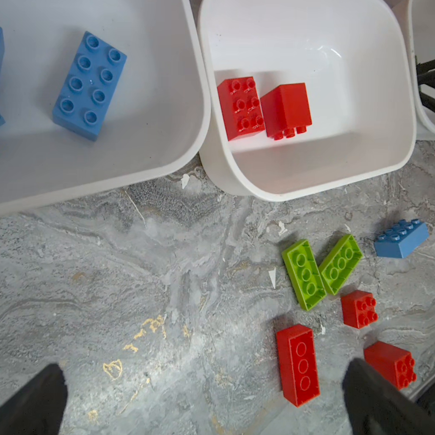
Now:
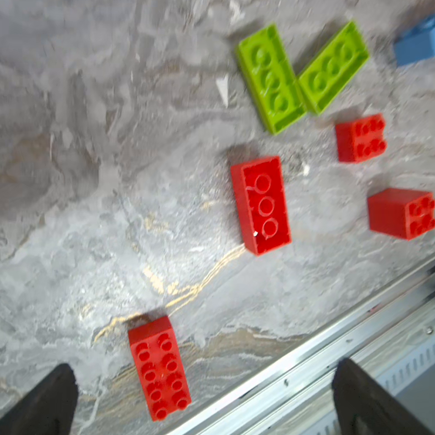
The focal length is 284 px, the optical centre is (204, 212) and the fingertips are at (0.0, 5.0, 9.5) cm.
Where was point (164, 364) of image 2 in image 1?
out of view
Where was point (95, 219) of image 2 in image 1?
[183, 376]
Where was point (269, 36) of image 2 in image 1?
[304, 245]
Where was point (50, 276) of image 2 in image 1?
[146, 426]
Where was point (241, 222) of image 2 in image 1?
[282, 375]
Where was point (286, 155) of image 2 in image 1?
[310, 320]
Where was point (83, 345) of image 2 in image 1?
out of view
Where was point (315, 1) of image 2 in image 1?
[327, 219]
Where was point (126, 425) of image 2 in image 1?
out of view
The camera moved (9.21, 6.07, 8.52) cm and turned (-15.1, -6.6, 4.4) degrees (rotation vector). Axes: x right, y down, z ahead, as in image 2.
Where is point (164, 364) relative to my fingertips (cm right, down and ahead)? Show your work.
Same point in image 1: out of view, so can't triangulate
Estimated depth ~ 19.9 cm
Right of the camera ~ -2.8 cm
Down from the camera ~ 9.9 cm
Offset = (right, down, depth) - fingertips = (-2.8, 9.9, 19.9) - (0.0, 5.0, 9.5) = (-2.8, 4.9, 10.4) cm
Between the fingers? no
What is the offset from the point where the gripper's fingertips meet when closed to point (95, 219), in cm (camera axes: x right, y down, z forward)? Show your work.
Same point in image 1: (183, 376)
Lens distortion: small
With the camera's turn undone = (183, 376) rotated by (15.1, 6.6, -4.4) degrees = (225, 287)
Shift in x = 225 - 95 = 130 px
Pixels from centre = 225 - 204 = 21 px
Depth = (focal length * move right - pixels from centre * move ahead) / shift = (284 * 9.21 - 21 * 8.52) / 130 = (2615.64 - 178.92) / 130 = 2436.72 / 130 = 18.7 cm
Right of the camera = (x - centre x) * depth / focal length = (95 - 204) * 18.7 / 284 = -7.2 cm
Down from the camera = (y - centre y) * depth / focal length = (219 - 212) * 18.7 / 284 = 0.5 cm
Offset = (right, down, depth) - fingertips = (-7.2, 0.5, 18.7) - (0.0, 5.0, 9.5) = (-7.2, -4.5, 9.2) cm
Between the fingers? no
